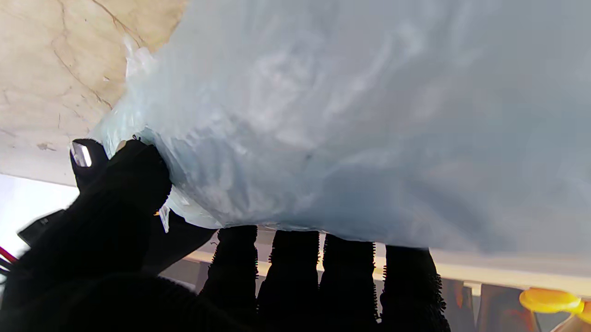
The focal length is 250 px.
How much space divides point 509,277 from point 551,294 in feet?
0.14

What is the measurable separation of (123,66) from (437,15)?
17.7 cm

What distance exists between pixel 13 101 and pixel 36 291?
0.27 meters

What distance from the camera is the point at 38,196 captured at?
761 mm

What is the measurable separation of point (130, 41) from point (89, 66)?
0.05m

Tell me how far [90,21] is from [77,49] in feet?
0.11

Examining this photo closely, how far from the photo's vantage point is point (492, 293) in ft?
1.10

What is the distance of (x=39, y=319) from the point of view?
45 mm

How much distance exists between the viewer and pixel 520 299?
32.0 centimetres

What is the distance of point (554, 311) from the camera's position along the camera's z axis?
299 millimetres

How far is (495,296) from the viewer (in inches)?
13.16

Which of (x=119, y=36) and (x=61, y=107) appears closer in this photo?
(x=119, y=36)

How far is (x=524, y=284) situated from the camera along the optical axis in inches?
12.72

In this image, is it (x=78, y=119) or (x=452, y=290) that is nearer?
(x=78, y=119)

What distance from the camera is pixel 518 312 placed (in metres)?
0.32

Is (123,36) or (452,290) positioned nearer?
(123,36)

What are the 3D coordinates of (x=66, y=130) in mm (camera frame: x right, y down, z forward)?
(-255, -50, 285)

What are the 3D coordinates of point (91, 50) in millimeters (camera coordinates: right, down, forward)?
(-118, -74, 149)

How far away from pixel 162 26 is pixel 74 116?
0.614 feet

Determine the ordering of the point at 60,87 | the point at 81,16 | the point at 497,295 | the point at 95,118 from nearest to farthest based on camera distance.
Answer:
the point at 81,16, the point at 60,87, the point at 95,118, the point at 497,295

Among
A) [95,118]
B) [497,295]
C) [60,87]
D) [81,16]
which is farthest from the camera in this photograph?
[497,295]

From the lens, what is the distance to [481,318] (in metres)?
0.33

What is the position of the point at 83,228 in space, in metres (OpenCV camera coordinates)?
(-0.054, 0.014, 0.065)
